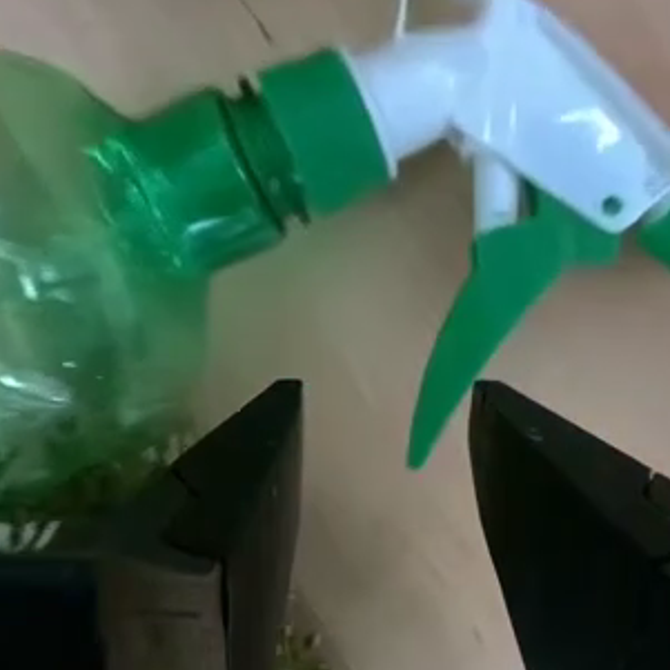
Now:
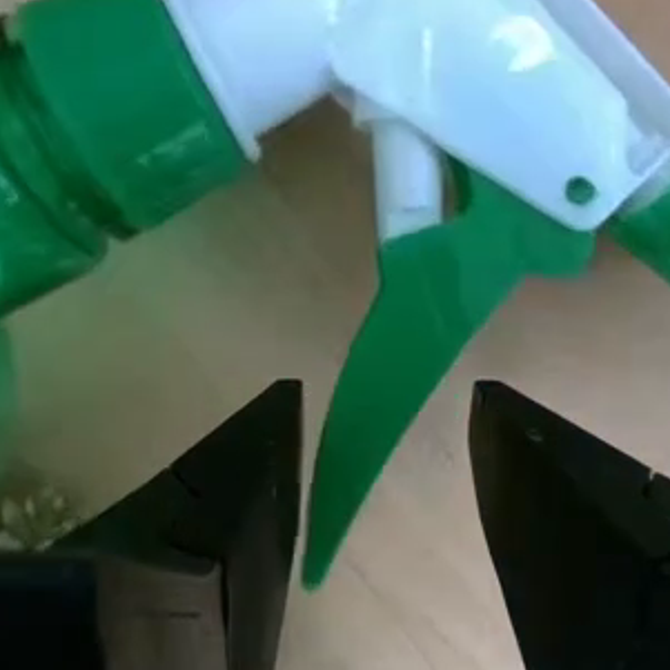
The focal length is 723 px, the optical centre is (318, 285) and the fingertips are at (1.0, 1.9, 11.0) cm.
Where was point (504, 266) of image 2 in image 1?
[559, 253]
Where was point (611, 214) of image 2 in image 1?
[633, 223]
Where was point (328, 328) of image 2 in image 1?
[423, 302]
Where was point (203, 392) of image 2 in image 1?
[326, 354]
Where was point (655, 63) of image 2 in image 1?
[668, 126]
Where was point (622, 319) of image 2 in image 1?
[639, 305]
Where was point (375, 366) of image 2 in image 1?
[464, 324]
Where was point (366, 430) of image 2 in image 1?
[453, 373]
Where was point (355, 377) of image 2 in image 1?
[451, 331]
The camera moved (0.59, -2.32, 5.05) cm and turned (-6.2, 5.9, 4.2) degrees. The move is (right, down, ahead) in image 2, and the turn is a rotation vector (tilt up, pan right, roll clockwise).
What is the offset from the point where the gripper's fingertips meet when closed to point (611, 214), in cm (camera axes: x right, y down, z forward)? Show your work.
Match in image 1: (633, 223)
Lens distortion: small
With the camera's turn undone = (633, 223) rotated by (6.2, -5.9, -4.2) degrees = (544, 127)
Disparity in y = 127 - 214 = -87 px
Pixels from centre = 127 - 285 = -158 px
Depth = (focal length * move down - pixels from centre * move ahead) / disparity = (723 * (-2.32) - (-158) * 5.05) / (-87) = (-1677.36 - (-797.9)) / (-87) = -879.46 / (-87) = 10.1 cm
Right of the camera = (x - centre x) * depth / focal length = (611 - 318) * 10.1 / 723 = 4.1 cm
Down from the camera = (y - centre y) * depth / focal length = (214 - 285) * 10.1 / 723 = -1.0 cm
Offset = (right, down, depth) - fingertips = (4.1, -1.0, 10.1) - (1.0, 1.9, 11.0) = (3.1, -2.9, -0.9) cm
Between the fingers? no
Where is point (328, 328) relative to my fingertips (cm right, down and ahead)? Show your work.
Match in image 1: (423, 302)
Lens distortion: small
With the camera's turn undone = (423, 302) rotated by (6.2, -5.9, -4.2) degrees = (346, 219)
Disparity in y = 219 - 328 = -109 px
Pixels from centre = 219 - 285 = -66 px
Depth = (focal length * move down - pixels from centre * move ahead) / disparity = (723 * (-2.32) - (-66) * 5.05) / (-109) = (-1677.36 - (-333.3)) / (-109) = -1344.06 / (-109) = 12.3 cm
Right of the camera = (x - centre x) * depth / focal length = (328 - 318) * 12.3 / 723 = 0.2 cm
Down from the camera = (y - centre y) * depth / focal length = (328 - 285) * 12.3 / 723 = 0.7 cm
Offset = (right, down, depth) - fingertips = (0.2, 0.7, 12.3) - (1.0, 1.9, 11.0) = (-0.8, -1.2, 1.3) cm
Between the fingers? no
